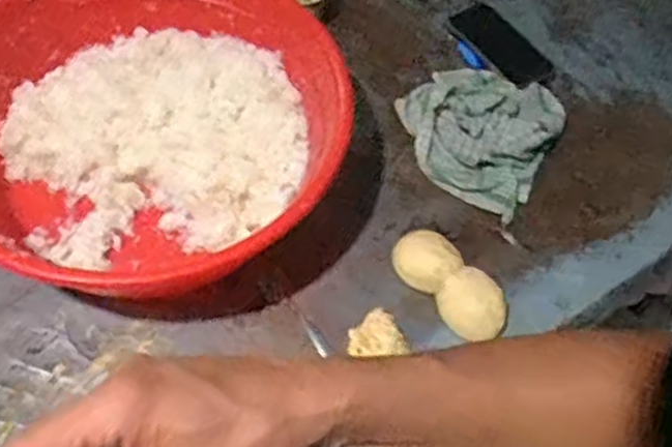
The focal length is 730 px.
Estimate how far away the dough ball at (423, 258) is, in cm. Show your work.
Edge pixels: (401, 236), (445, 279)
Physical span ~ 6.6 cm
Apparent span = sqrt((445 - 401)**2 + (279 - 236)**2) = 62 px
Depth = focal length * physical span / apparent span = 730 * 6.6 / 62 = 77.7 cm
